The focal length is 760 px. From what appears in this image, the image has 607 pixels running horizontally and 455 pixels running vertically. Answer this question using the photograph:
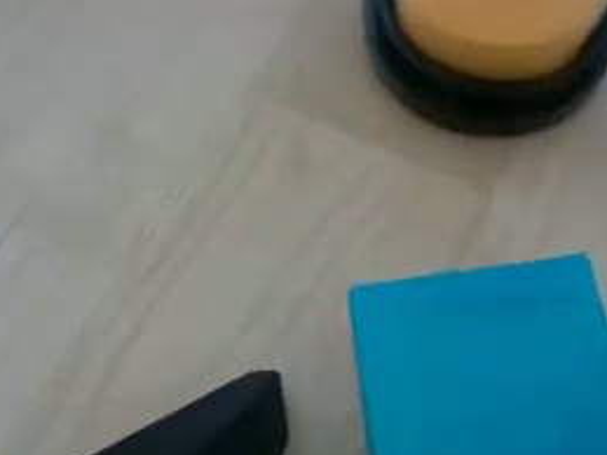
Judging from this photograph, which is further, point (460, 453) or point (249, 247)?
point (249, 247)

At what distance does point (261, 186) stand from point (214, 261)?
0.01m

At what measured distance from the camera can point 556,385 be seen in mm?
90

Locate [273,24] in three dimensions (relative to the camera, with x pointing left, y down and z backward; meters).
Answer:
(0.005, -0.036, -0.139)

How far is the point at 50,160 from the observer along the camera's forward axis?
0.426 feet

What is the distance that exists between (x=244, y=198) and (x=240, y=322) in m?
0.02

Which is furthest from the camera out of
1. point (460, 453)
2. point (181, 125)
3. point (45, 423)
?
point (181, 125)

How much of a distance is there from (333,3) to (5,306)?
74 mm

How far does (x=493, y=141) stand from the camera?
125 mm

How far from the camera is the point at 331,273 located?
0.384 feet

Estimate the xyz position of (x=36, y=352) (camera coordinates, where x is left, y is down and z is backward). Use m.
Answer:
(0.038, 0.018, -0.116)

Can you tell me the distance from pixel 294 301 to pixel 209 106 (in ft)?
0.12

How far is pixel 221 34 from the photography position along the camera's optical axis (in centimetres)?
13.9

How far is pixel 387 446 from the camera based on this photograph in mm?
89

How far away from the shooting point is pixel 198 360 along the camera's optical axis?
0.11 m

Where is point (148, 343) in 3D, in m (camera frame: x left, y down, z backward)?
(0.022, 0.017, -0.115)

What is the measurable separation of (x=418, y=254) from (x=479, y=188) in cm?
1.6

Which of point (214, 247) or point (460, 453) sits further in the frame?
point (214, 247)

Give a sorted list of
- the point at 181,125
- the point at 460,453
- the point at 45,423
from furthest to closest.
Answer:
1. the point at 181,125
2. the point at 45,423
3. the point at 460,453

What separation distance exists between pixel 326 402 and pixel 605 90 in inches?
2.86

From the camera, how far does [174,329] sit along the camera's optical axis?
0.12 meters

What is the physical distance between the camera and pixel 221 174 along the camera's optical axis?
126mm

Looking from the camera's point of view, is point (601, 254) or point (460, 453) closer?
point (460, 453)
